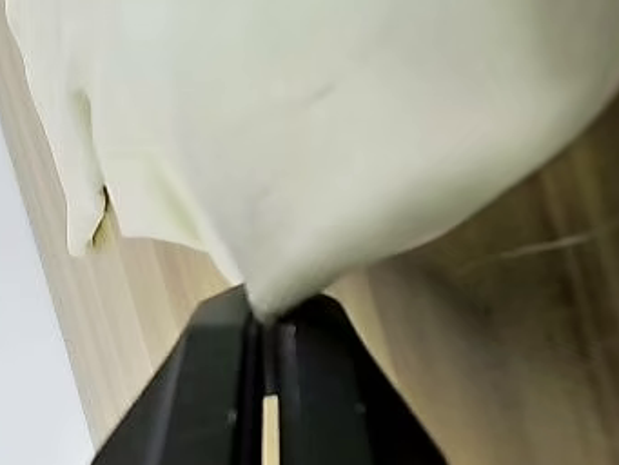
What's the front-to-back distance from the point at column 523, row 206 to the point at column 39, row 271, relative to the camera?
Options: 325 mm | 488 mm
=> 488 mm
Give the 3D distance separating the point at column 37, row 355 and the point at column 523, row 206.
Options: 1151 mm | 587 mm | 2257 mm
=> 587 mm
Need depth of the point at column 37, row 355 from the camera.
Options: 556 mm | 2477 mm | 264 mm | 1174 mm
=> 556 mm
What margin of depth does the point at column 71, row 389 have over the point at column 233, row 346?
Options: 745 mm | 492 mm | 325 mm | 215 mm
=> 492 mm
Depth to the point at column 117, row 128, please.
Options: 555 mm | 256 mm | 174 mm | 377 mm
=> 174 mm
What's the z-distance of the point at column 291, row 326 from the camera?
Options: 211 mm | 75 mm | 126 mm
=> 75 mm
